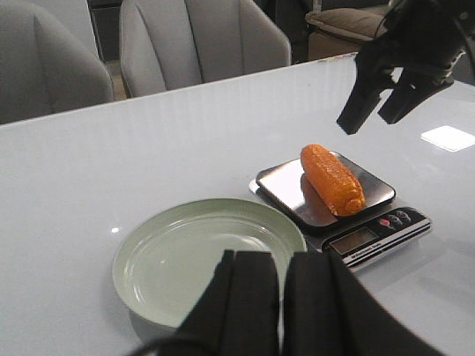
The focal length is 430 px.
(1) The plate @ [165, 262] is the destination. Which way should the scale @ [367, 235] be pushed: left or right?
Solution: left
(2) Imagine someone sliding the corn over to the plate @ [165, 262]. Right or left, in the image?
Solution: left
(3) Based on the photo, is the corn narrow enough to grip with fingers that open to 1 inch? Reply YES or NO.
Solution: NO
(4) Which direction on screen, down or up, brings the scale @ [367, 235] to the corn?
Solution: up
(5) Does the plate @ [165, 262] need to move down or up in the image so that it reaches the corn?
Solution: up
